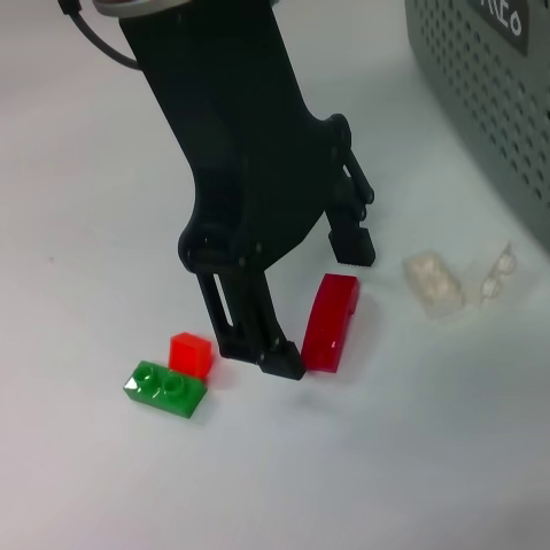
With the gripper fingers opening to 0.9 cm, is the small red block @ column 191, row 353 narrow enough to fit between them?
No
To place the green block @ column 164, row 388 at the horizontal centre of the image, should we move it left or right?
right
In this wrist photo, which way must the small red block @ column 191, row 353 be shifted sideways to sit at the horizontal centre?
right
